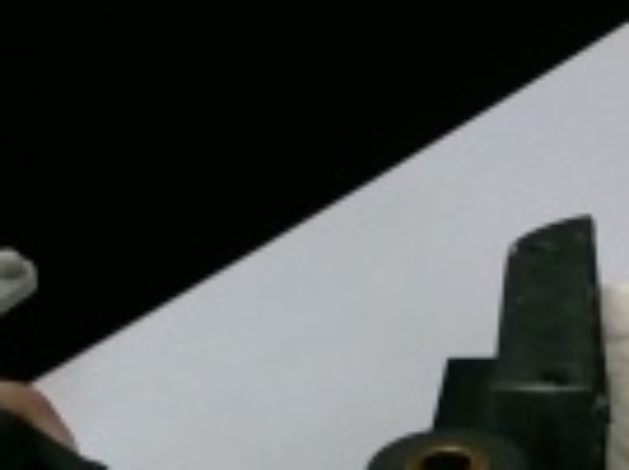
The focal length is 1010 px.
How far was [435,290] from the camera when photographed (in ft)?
1.443

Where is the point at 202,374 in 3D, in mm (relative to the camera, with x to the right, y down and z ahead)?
(-46, 62, 477)

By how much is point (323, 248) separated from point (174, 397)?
0.099 meters

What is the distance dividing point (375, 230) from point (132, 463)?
0.493 ft

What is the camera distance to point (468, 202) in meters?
0.482

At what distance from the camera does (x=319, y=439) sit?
1.320 ft

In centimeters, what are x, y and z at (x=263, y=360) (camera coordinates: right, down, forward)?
(-2.0, 5.5, 46.3)

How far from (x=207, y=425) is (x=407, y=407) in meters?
0.096

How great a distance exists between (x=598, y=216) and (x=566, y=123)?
3.40 inches

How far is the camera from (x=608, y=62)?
0.522 metres

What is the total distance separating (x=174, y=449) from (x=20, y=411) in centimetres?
16.2

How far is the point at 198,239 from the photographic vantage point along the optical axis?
119.7cm

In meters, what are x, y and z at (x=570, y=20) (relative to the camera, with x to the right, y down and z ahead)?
(0.313, -0.265, 1.212)

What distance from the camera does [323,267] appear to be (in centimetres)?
49.9

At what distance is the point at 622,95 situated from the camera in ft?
1.609

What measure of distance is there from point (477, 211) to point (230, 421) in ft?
0.469

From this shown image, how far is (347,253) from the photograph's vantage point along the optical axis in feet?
1.635

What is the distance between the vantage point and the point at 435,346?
0.412 meters
